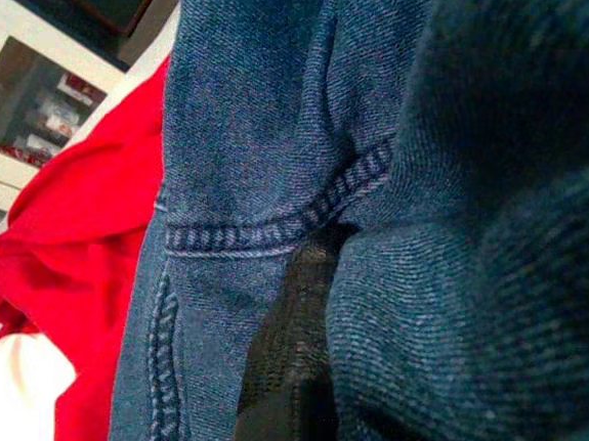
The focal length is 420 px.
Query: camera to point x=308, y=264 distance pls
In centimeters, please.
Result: 7.5 centimeters
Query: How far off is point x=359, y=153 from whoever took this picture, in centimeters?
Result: 9.2 centimeters
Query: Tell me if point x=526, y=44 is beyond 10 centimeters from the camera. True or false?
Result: false
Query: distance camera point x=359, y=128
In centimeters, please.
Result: 9.0 centimeters
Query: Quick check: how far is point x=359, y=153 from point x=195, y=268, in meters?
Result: 0.050 meters
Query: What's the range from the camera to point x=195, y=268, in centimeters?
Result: 10.6 centimeters
